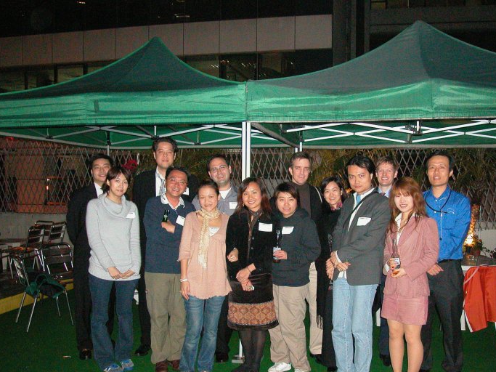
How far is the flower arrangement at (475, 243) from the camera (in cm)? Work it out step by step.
Edge pixels: (473, 234), (473, 255)
Physical size ≈ 22.5 cm
Size in pixels = 255 - 234 = 21 px
Focal length ≈ 460 px
Depth = focal length · physical size / size in pixels = 460 · 22.5 / 21 = 492.9 cm
